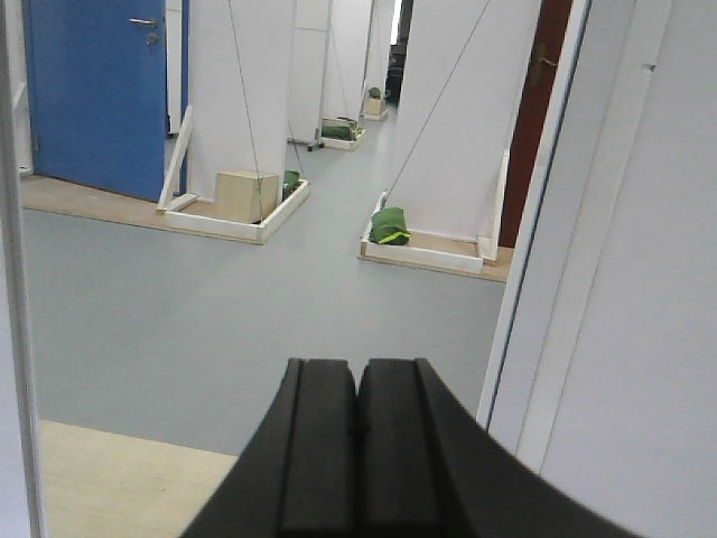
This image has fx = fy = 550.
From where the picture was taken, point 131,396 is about 63.0in away.
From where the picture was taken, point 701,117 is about 17.7in away.
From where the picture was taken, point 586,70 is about 18.1in away.
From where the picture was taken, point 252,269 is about 101.1in away.
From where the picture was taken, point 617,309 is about 20.0in away.
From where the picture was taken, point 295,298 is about 91.9in away.
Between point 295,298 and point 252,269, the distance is 13.5in.
